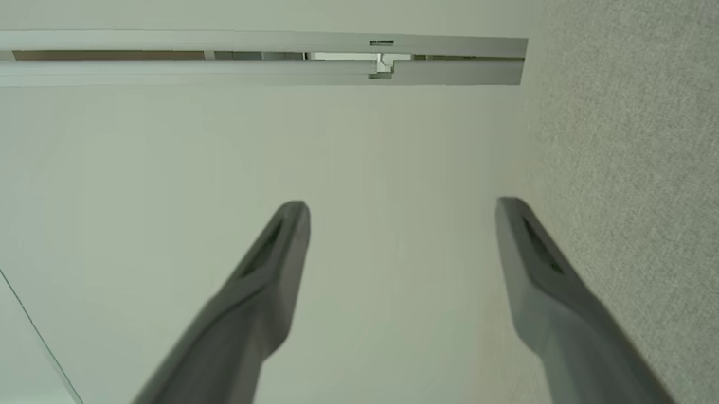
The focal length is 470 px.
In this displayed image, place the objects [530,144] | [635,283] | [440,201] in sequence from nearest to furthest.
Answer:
[635,283] < [530,144] < [440,201]

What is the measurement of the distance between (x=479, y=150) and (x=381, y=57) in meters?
0.241

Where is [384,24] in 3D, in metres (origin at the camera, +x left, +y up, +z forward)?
(-0.038, 0.266, 0.685)

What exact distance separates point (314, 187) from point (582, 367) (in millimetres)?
799

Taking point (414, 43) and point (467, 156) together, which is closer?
point (414, 43)

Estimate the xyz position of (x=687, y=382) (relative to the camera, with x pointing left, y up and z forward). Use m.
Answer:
(-0.139, -0.077, 0.193)

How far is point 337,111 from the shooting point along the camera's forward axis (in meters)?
0.770

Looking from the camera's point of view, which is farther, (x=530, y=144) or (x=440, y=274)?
(x=440, y=274)

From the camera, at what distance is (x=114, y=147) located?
2.662 ft

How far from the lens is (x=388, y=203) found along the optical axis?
88.0cm

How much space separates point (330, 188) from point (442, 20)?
1.161 ft

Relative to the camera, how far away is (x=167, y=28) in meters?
0.696

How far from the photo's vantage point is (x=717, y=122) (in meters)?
0.169

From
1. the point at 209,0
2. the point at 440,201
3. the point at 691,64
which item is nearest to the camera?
the point at 691,64

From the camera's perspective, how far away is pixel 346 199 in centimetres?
87.3

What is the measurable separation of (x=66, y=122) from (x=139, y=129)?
117mm

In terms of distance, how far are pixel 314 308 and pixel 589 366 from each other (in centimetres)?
101.3

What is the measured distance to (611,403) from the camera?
0.208ft

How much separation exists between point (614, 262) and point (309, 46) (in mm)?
579

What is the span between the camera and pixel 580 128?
0.279 meters

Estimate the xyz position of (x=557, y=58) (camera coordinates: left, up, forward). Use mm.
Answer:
(-141, 102, 319)

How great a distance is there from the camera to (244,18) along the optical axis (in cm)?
68.6
